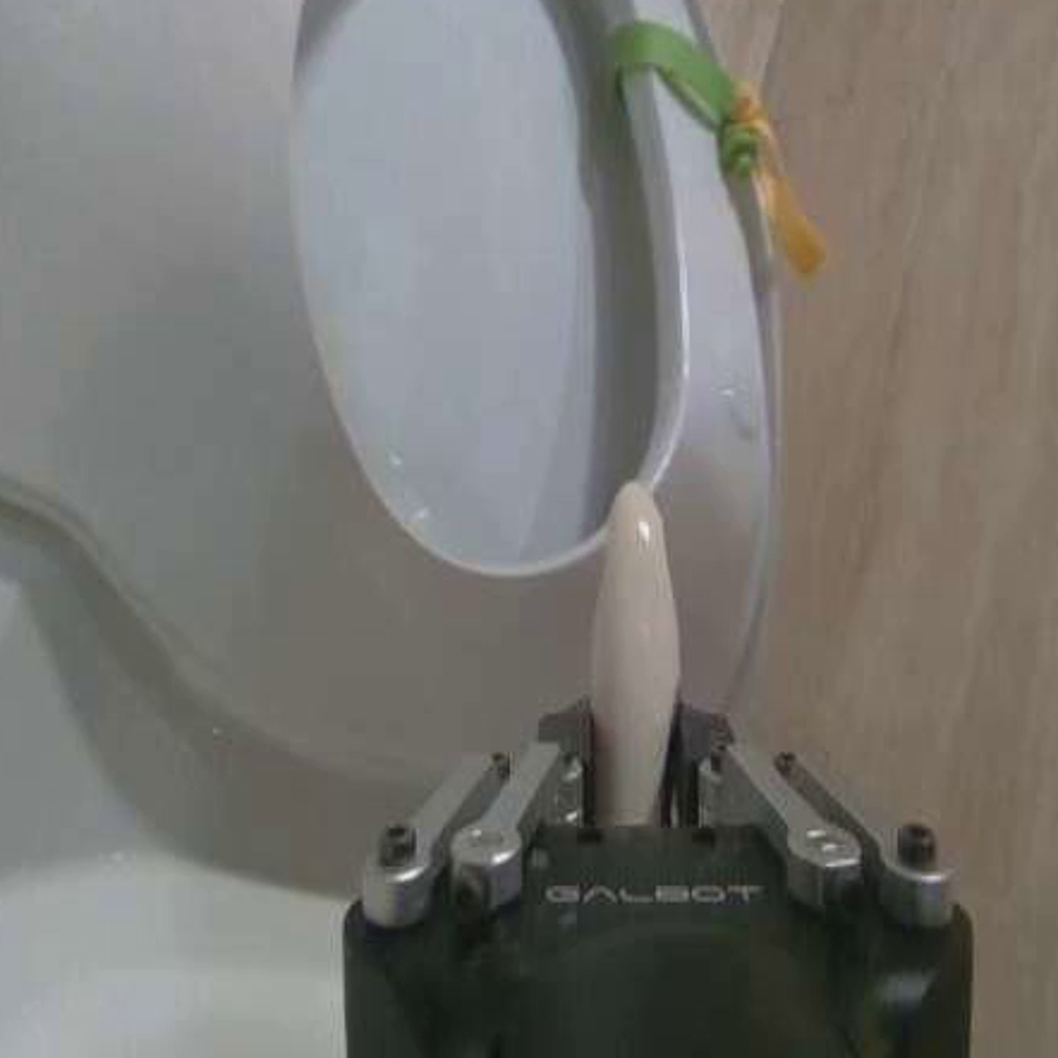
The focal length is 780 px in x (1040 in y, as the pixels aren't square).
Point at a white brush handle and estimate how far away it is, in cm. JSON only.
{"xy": [635, 649], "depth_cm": 17.9}
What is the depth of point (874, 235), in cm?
83.7
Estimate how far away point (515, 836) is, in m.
0.13
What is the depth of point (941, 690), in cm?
64.9
